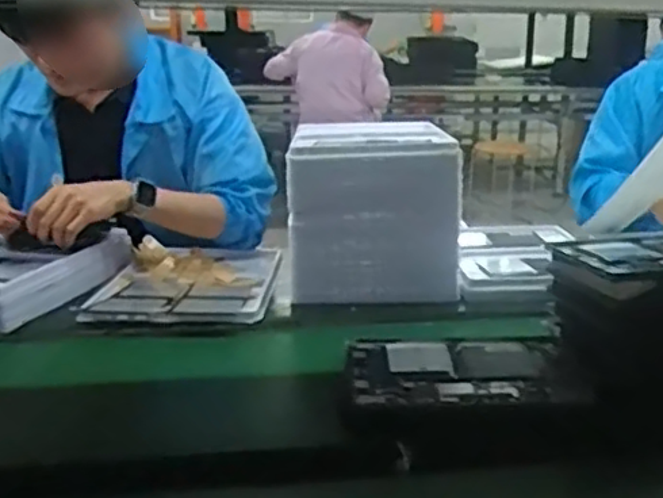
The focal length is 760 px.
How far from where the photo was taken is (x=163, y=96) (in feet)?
4.201

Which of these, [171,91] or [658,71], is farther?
[658,71]

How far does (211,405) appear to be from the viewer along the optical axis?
83.3 centimetres

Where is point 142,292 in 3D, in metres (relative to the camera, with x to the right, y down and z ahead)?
(-0.269, 0.062, 1.102)

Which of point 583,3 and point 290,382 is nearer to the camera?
point 583,3

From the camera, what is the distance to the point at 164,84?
127.8cm

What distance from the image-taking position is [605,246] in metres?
0.929

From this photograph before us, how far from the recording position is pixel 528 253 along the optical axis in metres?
1.209

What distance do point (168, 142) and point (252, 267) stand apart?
0.249m

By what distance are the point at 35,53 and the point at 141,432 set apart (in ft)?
2.057

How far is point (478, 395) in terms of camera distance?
2.571ft

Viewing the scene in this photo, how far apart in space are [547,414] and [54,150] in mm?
918

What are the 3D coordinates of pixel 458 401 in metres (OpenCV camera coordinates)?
(0.130, 0.156, 0.777)

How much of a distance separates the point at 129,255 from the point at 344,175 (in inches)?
15.92

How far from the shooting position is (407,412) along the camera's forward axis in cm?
75.9

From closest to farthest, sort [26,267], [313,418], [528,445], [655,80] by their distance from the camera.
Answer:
[528,445] → [313,418] → [26,267] → [655,80]

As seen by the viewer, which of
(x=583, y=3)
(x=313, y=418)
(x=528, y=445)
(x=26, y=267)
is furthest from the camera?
(x=26, y=267)

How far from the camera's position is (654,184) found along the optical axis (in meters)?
1.232

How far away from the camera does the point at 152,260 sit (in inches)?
48.05

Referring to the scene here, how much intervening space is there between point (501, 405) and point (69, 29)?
0.867 m

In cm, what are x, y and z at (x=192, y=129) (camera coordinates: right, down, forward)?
(-23.2, -20.1, 127.6)

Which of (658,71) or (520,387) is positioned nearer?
(520,387)

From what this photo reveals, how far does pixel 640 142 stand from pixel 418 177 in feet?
2.090
